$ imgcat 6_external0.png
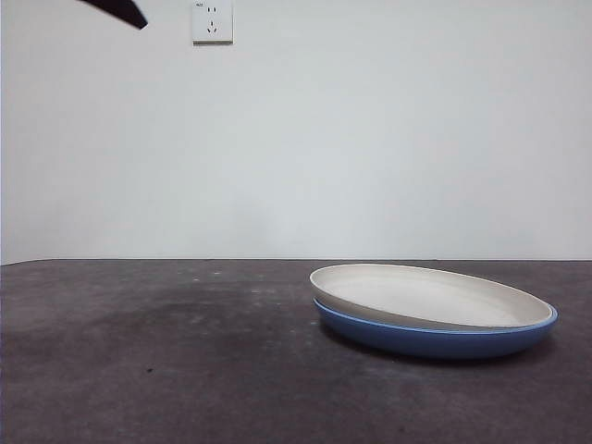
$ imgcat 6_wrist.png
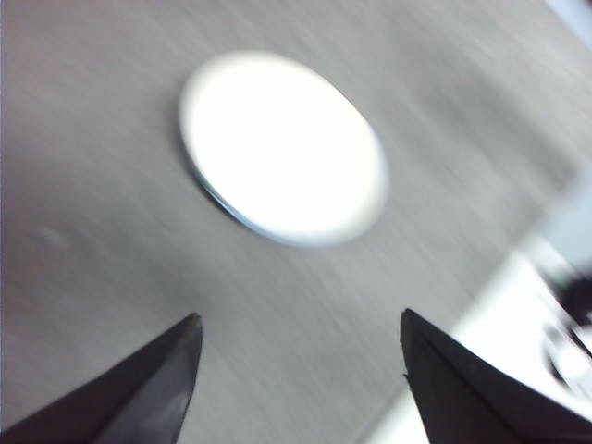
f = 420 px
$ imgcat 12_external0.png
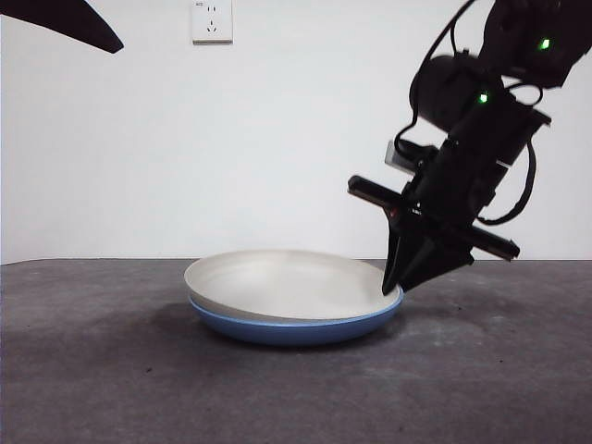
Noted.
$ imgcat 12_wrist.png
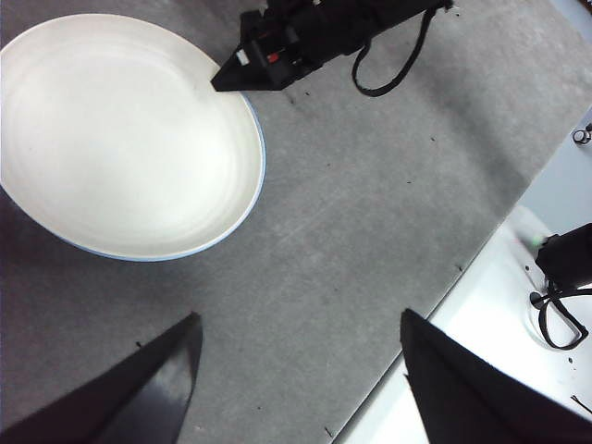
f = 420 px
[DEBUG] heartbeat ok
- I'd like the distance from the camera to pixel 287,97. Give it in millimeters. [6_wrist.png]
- 465 millimeters
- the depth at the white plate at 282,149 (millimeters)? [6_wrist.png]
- 439 millimeters
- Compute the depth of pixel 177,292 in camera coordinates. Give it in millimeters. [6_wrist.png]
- 345 millimeters
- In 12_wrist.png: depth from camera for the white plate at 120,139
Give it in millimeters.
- 323 millimeters
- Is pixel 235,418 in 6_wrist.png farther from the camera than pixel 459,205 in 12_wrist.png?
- nope
